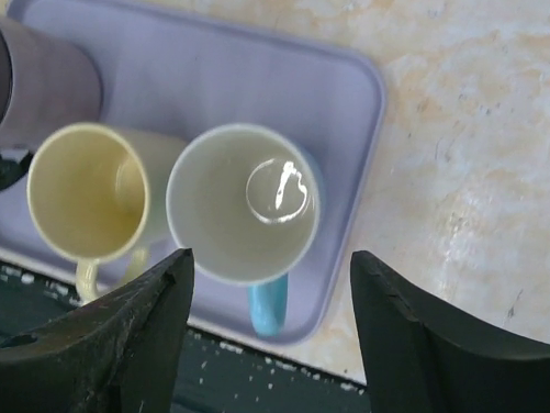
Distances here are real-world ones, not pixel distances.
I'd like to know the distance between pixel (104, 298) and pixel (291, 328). 24.6 centimetres
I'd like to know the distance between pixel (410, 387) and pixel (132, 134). 21.9 centimetres
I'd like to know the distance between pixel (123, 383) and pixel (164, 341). 2.8 centimetres
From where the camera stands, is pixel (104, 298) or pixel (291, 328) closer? pixel (104, 298)
